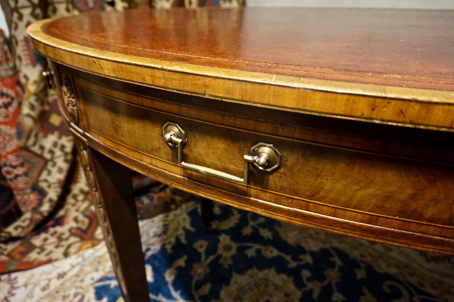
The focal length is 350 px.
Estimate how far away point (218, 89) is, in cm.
30.7
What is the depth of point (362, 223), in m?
0.339
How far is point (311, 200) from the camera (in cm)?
34.6
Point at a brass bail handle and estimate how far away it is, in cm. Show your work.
Position in the image: (255, 156)
Endpoints: (165, 141), (278, 167)
Size in the image = √((278 − 165)² + (167 − 141)²) = 116 px
Physical size ≈ 11.8 cm
Depth = focal length × physical size / size in the image = 350 × 11.8 / 116 = 35.6 cm
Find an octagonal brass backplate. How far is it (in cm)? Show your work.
Position in the image: (270, 153)
Endpoints: (253, 145), (280, 165)
Size in the image = √((280 − 253)² + (165 − 145)²) = 34 px
Physical size ≈ 3.3 cm
Depth = focal length × physical size / size in the image = 350 × 3.3 / 34 = 34.0 cm
